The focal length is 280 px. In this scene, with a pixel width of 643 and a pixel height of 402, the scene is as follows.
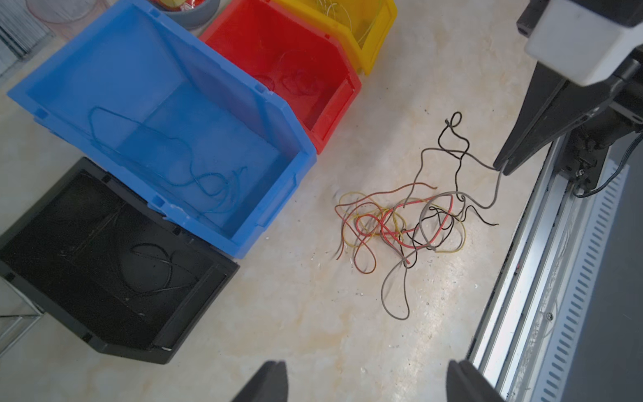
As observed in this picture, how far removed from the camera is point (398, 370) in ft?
1.08

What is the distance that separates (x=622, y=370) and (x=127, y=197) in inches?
25.45

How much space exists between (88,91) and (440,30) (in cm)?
49.2

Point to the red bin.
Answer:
(341, 78)

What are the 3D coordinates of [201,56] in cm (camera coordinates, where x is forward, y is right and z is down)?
(31.6, -12.2, -14.1)

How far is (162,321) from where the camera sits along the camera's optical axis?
13.58 inches

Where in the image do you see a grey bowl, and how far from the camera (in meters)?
(204, 10), 0.414 meters

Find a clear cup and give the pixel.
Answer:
(61, 1)

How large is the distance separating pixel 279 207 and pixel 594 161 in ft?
1.58

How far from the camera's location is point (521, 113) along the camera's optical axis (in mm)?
170

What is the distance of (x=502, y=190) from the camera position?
38.8cm

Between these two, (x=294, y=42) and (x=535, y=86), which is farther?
(x=294, y=42)

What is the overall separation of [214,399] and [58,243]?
231 millimetres

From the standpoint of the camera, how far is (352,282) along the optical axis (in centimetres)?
35.7

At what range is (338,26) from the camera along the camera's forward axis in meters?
0.36

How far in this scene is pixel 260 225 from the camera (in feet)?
1.10

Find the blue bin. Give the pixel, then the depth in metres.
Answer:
(284,125), 0.313 metres

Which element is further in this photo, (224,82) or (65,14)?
(65,14)

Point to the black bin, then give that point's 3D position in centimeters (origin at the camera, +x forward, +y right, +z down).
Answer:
(192, 318), at (32.0, -13.8, 12.1)

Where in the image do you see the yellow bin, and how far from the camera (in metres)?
(388, 13), 0.413 metres

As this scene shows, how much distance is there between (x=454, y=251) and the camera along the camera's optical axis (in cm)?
36.5

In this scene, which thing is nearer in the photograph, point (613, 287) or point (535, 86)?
point (535, 86)

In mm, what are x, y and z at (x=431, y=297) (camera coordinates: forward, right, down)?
(351, 149, 123)
